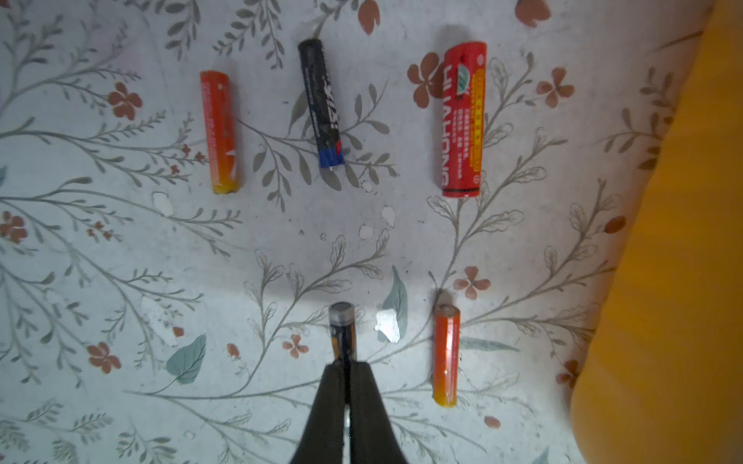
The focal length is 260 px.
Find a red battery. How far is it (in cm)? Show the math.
Pixel: (465, 60)
Edges: (443, 118), (482, 120)
Size in the image = sqrt((482 - 443)^2 + (120 - 118)^2) = 39 px
Real size ≈ 1.3 cm
Depth = focal length * real size / size in the image = 260 * 1.3 / 39 = 8.7 cm
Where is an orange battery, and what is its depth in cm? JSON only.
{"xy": [215, 81], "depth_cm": 9.9}
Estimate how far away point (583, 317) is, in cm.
11.0
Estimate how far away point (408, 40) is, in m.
0.096
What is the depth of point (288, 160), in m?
0.110
